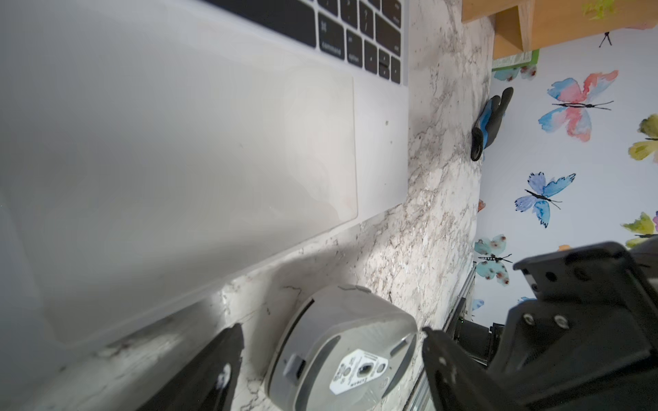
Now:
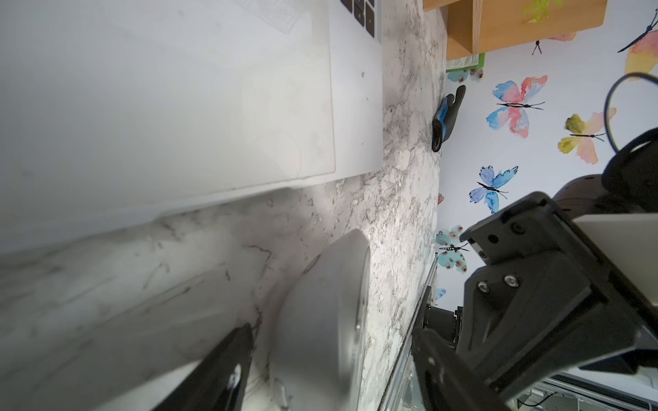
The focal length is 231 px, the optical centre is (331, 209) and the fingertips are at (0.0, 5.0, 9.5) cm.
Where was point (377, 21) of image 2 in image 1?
[404, 67]
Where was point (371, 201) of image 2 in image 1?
[395, 228]
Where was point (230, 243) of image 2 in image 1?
[271, 287]
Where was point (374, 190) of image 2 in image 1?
[399, 217]
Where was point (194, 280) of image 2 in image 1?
[246, 318]
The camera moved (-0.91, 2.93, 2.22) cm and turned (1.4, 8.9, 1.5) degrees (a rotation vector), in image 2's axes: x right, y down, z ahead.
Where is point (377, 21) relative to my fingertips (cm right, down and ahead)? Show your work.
Same point in image 1: (404, 67)
Lens distortion: small
Without the rotation = (404, 67) rotated by (-1.4, -8.9, -1.5) degrees = (362, 78)
Disparity in y = 78 - 21 = 57 px
Pixels from centre = 78 - 209 = -131 px
Depth = (focal length × move down - pixels from centre × move ahead) / disparity = (231 × 2.93 - (-131) × 2.22) / 57 = (676.83 - (-290.82)) / 57 = 967.65 / 57 = 17.0 cm
Right of the camera ≈ 3.3 cm
Down from the camera ≈ -13.0 cm
From the fingertips = (right, down, depth) - fingertips = (3.3, -13.0, 17.0) - (0.0, 5.0, 9.5) = (3.3, -18.0, 7.5) cm
If I closed now, would that point be between the fingertips? no
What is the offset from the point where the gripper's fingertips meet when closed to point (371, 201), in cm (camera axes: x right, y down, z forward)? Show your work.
Same point in image 1: (395, 228)
Lens distortion: small, but non-square pixels can throw off triangulation
Depth by eye ≈ 22.1 cm
Right of the camera = (x - centre x) × depth / focal length = (371 - 331) × 22.1 / 231 = 3.8 cm
Down from the camera = (y - centre y) × depth / focal length = (201 - 209) × 22.1 / 231 = -0.8 cm
From the fingertips = (right, down, depth) - fingertips = (3.8, -0.8, 22.1) - (0.0, 5.0, 9.5) = (3.8, -5.8, 12.6) cm
If I closed now, would that point be between the fingertips? no
